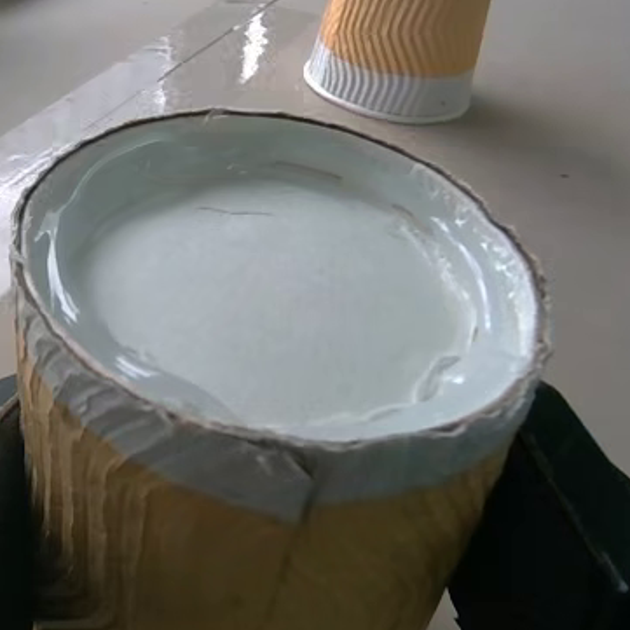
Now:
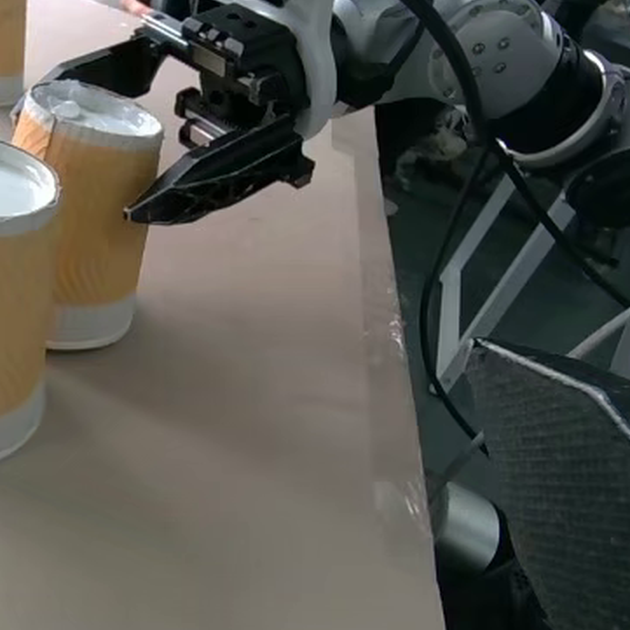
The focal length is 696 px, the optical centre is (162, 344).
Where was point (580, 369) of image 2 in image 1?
on the gripper
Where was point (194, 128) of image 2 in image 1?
out of view
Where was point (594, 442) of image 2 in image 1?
on the gripper
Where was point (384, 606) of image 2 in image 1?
out of view
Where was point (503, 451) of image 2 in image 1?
on the gripper
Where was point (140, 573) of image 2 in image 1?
out of view
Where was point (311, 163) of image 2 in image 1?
out of view
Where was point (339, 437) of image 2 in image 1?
out of view
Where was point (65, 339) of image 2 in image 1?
out of view
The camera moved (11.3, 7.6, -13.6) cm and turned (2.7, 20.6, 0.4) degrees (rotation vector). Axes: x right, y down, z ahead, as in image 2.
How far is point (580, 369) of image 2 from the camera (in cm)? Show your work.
In image 1: it moves with the camera, so can't triangulate
Depth ~ 8.1 cm
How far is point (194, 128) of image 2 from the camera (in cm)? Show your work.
In image 1: out of view, so can't triangulate
Depth ~ 30.2 cm
